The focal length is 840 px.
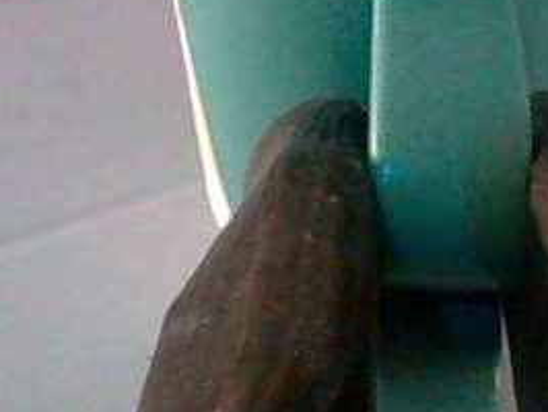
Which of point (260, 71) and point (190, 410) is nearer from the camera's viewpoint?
point (190, 410)

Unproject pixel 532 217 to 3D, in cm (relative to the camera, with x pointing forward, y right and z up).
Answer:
(7.0, 2.2, -0.1)

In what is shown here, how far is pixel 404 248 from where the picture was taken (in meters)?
0.073

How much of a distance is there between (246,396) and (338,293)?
0.010 metres

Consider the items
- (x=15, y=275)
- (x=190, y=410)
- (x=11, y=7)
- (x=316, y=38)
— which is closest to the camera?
(x=190, y=410)

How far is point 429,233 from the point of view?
7.3 cm

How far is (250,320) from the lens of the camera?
0.063 meters

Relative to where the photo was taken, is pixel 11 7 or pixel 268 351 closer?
pixel 268 351

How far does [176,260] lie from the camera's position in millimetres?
179

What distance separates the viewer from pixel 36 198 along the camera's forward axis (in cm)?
19.4

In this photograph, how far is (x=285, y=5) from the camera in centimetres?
10.0

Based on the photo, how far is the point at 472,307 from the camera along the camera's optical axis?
0.077m

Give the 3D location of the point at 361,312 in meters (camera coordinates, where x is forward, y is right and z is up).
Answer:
(0.064, 0.007, -0.008)

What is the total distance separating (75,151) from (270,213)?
146 millimetres

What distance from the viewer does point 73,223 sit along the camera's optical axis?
18.8 cm

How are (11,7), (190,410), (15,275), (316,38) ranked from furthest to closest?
(11,7)
(15,275)
(316,38)
(190,410)

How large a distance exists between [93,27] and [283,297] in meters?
0.206

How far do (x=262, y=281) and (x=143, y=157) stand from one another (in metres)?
0.145

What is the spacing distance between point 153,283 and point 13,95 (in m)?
0.080

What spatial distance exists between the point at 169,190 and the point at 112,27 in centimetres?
7.9

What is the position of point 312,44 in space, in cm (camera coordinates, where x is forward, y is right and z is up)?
(10.2, 0.5, 2.0)

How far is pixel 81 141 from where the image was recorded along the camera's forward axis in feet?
0.691
